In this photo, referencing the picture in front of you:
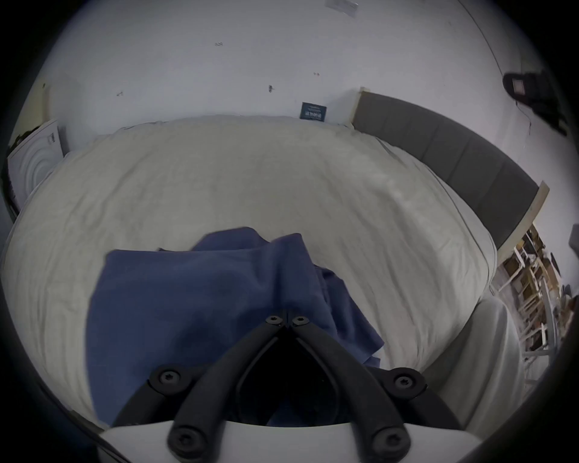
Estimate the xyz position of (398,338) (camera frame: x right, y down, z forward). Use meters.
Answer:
(0.122, 0.119, 0.142)

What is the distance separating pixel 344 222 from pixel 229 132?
1.581 feet

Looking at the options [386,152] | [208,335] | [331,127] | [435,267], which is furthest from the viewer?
[331,127]

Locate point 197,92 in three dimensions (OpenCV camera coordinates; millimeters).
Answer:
(-529, -804, 676)

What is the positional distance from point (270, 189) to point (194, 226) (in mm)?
135

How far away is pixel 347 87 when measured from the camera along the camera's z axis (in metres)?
0.859

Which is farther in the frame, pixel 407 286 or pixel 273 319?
pixel 407 286

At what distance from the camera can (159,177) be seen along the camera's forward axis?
25.2 centimetres

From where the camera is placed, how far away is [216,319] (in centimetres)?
12.1

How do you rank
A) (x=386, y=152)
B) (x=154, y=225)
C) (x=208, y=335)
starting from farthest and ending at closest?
1. (x=386, y=152)
2. (x=154, y=225)
3. (x=208, y=335)

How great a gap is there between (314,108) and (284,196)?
1035 millimetres

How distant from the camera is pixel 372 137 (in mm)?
759

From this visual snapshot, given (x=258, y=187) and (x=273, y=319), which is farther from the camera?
(x=258, y=187)

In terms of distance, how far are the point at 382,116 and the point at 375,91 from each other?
1.536 ft

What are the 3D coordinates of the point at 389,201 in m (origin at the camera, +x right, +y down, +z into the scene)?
(0.215, -0.066, 0.326)

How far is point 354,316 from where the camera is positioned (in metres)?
0.141

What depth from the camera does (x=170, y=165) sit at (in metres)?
0.287

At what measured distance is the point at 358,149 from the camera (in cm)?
54.4

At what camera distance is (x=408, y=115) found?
22.30 inches

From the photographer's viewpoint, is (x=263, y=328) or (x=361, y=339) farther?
(x=361, y=339)

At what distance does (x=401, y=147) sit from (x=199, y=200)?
0.872m

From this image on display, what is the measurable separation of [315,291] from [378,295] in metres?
0.097

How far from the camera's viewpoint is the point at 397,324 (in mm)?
154
